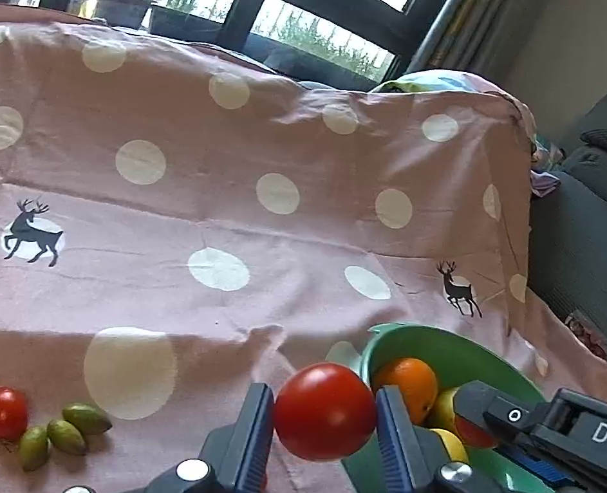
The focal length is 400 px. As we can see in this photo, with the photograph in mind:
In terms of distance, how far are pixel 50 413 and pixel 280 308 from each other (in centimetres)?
23.6

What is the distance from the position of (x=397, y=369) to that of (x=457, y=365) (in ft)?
0.246

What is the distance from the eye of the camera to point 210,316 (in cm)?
33.2

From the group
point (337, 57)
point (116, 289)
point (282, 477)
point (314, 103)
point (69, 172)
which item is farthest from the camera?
point (337, 57)

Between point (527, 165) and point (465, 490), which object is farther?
point (527, 165)

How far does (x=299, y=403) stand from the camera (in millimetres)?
110

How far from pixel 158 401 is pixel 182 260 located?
18.1cm

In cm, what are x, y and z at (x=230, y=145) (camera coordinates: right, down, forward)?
(-10.4, -14.4, 54.5)

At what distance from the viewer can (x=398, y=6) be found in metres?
1.261

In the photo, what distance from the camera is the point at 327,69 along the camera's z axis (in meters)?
1.372

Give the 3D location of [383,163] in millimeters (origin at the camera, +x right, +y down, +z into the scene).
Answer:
(134, -143, 657)

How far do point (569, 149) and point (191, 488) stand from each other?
1362 millimetres

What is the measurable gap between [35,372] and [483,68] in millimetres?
1434

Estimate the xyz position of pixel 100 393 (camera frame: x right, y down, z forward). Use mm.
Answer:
(-136, 91, 222)

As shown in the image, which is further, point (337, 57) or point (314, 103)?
point (337, 57)

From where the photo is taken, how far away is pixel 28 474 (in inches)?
6.24

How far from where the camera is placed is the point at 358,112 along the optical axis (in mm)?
669

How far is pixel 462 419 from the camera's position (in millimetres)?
142

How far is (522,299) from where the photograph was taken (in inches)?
25.51

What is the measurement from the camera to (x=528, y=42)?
1209 millimetres

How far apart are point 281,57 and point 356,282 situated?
1.051 meters

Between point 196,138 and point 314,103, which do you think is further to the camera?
point 314,103

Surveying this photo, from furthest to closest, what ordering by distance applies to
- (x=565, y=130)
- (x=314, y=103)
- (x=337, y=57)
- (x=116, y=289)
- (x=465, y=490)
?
1. (x=337, y=57)
2. (x=565, y=130)
3. (x=314, y=103)
4. (x=116, y=289)
5. (x=465, y=490)
